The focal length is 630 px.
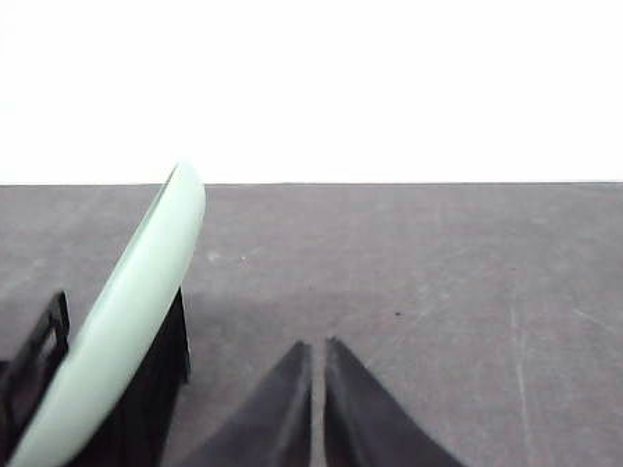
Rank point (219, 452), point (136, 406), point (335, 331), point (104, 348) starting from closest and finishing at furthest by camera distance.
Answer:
point (219, 452) < point (104, 348) < point (136, 406) < point (335, 331)

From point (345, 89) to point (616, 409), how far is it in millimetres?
447

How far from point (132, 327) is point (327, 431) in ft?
0.629

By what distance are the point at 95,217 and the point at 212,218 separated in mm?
128

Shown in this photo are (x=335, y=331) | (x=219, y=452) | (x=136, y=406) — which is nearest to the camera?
(x=219, y=452)

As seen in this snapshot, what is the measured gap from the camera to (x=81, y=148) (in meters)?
0.764

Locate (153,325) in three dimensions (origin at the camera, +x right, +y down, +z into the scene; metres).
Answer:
(-0.074, 0.043, 0.296)

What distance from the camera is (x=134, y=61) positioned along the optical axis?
0.717 metres

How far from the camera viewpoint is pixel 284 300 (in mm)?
538

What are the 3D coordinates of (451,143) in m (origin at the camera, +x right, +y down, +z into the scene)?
(0.167, -0.107, 0.747)

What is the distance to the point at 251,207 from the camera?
70.9 cm

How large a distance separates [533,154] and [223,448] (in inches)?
28.79

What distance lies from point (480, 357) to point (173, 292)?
0.846ft

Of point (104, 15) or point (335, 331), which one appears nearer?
point (335, 331)

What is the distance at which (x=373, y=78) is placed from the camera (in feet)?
2.357

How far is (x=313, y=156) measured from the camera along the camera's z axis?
2.495ft

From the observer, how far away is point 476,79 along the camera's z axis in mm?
715

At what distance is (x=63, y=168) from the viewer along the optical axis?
2.547ft

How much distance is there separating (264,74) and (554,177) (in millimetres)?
369

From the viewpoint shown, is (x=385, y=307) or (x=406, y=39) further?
(x=406, y=39)

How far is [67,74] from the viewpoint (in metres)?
0.725

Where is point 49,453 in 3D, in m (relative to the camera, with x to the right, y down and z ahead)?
(-0.118, 0.099, 0.290)

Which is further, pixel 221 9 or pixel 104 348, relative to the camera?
pixel 221 9
